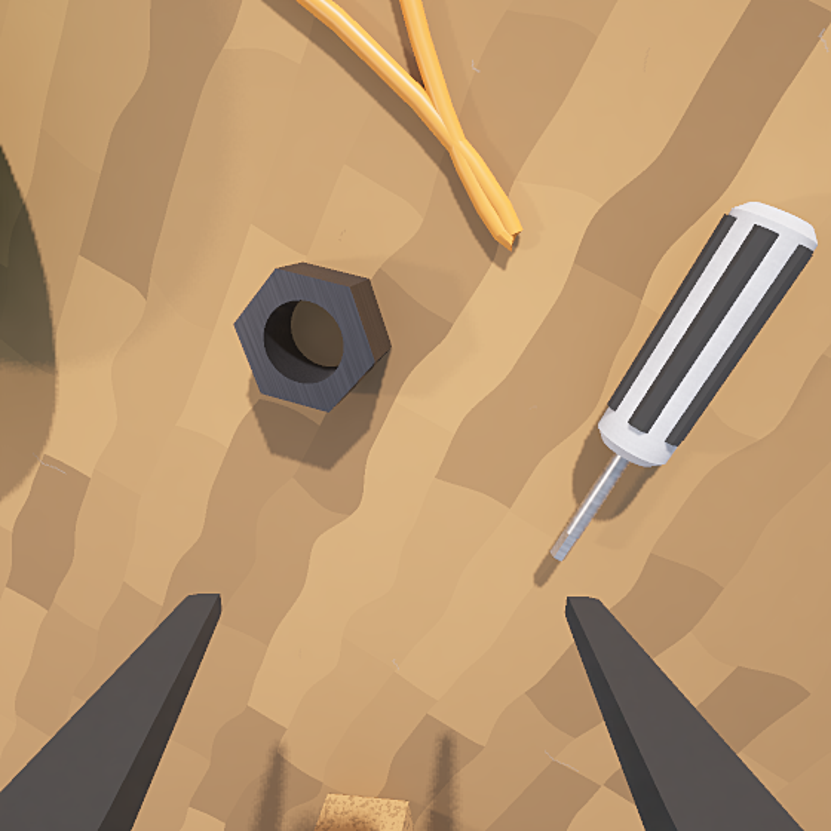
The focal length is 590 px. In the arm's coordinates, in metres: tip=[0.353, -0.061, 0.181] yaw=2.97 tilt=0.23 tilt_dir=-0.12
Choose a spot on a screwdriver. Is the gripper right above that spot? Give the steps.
Screwdriver: at (696, 345)
Going straight down, the gripper lands at: (466, 416)
Error right in the image ≈ 0.059 m
Error up in the image ≈ 0.033 m
Image right, in the arm's axes = (cos(yaw), sin(yaw)) = (cos(2.97), sin(2.97)) = (-0.985, 0.171)
Image up, in the arm's axes = (-sin(yaw), cos(yaw)) = (-0.171, -0.985)
Move = error right · image right + error up · image up = 0.059 · (-0.985, 0.171) + 0.033 · (-0.171, -0.985) = (-0.064, -0.022) m
Target = tip + move = (0.353, -0.061) + (-0.064, -0.022) = (0.289, -0.083) m
Length of the move = √((-0.064)² + (-0.022)²) = 0.068 m
Lined up (within 0.02 m)? 0.068 ≥ 0.02, so no
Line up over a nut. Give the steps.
Nut: at (281, 349)
Going straight down, the gripper lands at: (466, 416)
Error right in the image ≈ -0.058 m
Error up in the image ≈ 0.020 m
Image right, in the arm's axes = (cos(yaw), sin(yaw)) = (cos(2.97), sin(2.97)) = (-0.985, 0.171)
Image up, in the arm's axes = (-sin(yaw), cos(yaw)) = (-0.171, -0.985)
Move = error right · image right + error up · image up = -0.058 · (-0.985, 0.171) + 0.020 · (-0.171, -0.985) = (0.054, -0.030) m
Target = tip + move = (0.353, -0.061) + (0.054, -0.030) = (0.407, -0.091) m
Length of the move = √(0.054² + (-0.030)²) = 0.062 m
Lined up to begin with (within 0.02 m)? 0.062 ≥ 0.02, so no
